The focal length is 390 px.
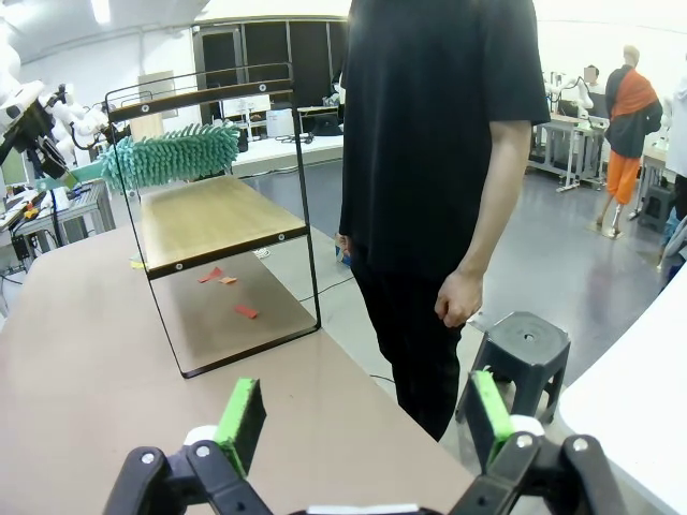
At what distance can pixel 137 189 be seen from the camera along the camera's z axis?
2.218 ft

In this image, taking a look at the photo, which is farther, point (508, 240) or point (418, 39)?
point (508, 240)

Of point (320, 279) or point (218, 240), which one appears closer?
point (218, 240)

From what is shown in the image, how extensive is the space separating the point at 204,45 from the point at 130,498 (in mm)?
6870

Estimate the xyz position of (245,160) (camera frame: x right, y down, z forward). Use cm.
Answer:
(-49.3, -53.8, 183.5)

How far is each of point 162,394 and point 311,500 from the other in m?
0.250

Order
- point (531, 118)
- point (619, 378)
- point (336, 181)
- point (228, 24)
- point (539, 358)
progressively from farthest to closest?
1. point (228, 24)
2. point (336, 181)
3. point (539, 358)
4. point (531, 118)
5. point (619, 378)

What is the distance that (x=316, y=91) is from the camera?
6874mm

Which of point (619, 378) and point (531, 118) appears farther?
point (531, 118)

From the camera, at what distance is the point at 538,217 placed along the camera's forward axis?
3162mm

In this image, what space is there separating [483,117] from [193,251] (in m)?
0.460

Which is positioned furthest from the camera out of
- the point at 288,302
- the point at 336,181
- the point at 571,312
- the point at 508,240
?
the point at 336,181

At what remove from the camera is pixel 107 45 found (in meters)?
4.425

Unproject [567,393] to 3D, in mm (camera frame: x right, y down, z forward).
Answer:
(270, 152, 397)

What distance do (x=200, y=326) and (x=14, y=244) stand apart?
2.081 m

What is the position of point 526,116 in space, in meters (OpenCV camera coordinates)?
(0.265, -0.220, 0.487)

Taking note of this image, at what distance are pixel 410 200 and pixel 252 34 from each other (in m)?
6.617

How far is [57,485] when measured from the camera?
30.0 centimetres

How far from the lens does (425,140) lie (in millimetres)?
595

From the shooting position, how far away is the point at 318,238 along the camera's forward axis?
2959mm

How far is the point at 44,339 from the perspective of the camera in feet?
1.803

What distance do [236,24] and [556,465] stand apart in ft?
22.704

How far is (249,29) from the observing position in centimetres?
563.3
